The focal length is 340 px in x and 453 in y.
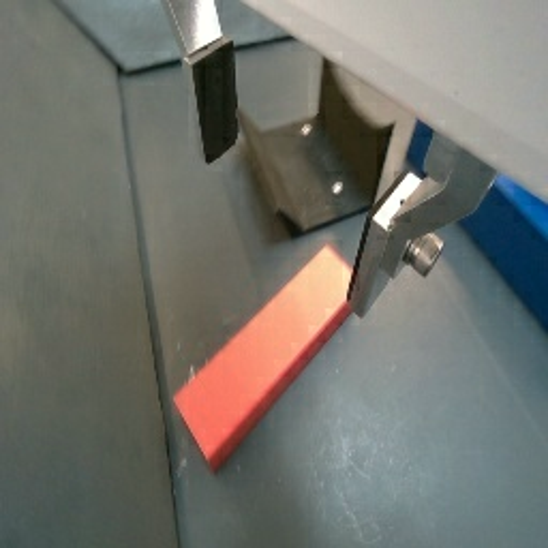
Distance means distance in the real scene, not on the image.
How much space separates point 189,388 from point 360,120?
23.2 cm

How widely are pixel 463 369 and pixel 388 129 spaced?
0.156 metres

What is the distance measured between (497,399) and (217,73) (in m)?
0.255

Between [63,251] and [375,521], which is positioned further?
[63,251]

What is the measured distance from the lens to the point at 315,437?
234 mm

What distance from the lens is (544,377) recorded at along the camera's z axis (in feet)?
0.827

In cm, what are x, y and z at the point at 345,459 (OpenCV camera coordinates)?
(5.3, 9.5, 22.8)

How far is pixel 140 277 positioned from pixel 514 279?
1.052 feet

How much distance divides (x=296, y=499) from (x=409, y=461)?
0.080m

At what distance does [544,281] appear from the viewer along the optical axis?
0.857 feet

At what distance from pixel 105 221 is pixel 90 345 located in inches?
3.88

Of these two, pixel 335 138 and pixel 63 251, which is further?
pixel 335 138

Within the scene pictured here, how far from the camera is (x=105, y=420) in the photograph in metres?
0.203

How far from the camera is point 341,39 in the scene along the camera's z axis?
2.93 inches

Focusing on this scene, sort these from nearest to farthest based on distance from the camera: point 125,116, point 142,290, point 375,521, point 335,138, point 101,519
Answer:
point 101,519, point 375,521, point 142,290, point 335,138, point 125,116

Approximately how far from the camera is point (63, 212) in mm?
258

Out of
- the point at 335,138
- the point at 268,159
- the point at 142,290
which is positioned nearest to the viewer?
the point at 142,290

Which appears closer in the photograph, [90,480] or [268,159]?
[90,480]

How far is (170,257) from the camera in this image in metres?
0.307

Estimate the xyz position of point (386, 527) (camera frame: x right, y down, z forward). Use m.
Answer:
(0.075, 0.120, 0.209)

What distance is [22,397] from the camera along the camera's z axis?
178 millimetres

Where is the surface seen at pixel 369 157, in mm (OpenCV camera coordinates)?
(94, -81, 308)

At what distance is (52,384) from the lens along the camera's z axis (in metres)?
0.191
